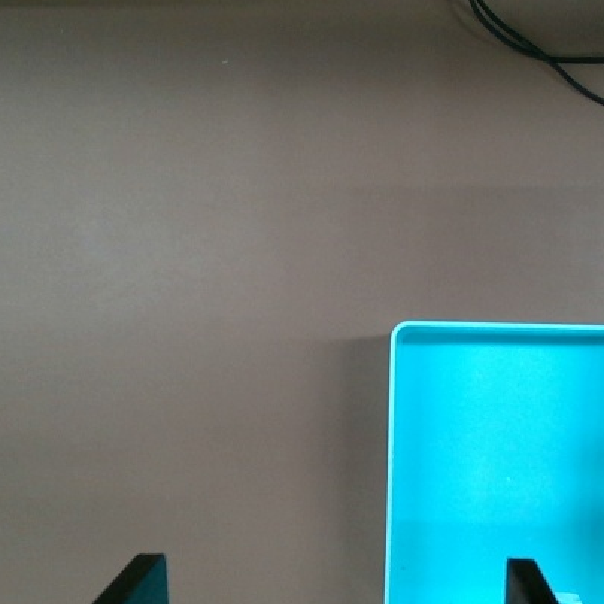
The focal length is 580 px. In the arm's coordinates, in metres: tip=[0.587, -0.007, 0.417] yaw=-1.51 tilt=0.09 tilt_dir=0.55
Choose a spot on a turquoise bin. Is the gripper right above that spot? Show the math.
Turquoise bin: pixel (533, 431)
Spot straight below the gripper: (381, 400)
Error right in the image ≈ 0.151 m
Error up in the image ≈ -0.032 m
Image right, in the arm's axes = (cos(yaw), sin(yaw)) = (cos(-1.51), sin(-1.51)) = (0.061, -0.998)
Image up, in the arm's axes = (-sin(yaw), cos(yaw)) = (0.998, 0.061)
Move = error right * image right + error up * image up = 0.151 * (0.061, -0.998) + (-0.032) * (0.998, 0.061) = (-0.023, -0.153) m
New position = tip + move = (0.587, -0.007) + (-0.023, -0.153) = (0.564, -0.160) m
Length of the move = sqrt((-0.023)^2 + (-0.153)^2) = 0.155 m
Lined up (within 0.02 m)? 0.155 >= 0.02, so no
